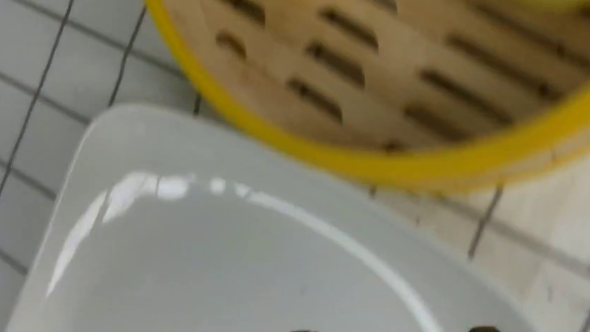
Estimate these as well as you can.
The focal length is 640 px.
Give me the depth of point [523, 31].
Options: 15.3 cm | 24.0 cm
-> 24.0 cm
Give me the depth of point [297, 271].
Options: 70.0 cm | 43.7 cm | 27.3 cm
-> 27.3 cm
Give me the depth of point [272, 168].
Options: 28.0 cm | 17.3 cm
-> 28.0 cm
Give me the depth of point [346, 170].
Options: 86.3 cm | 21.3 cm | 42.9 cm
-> 21.3 cm
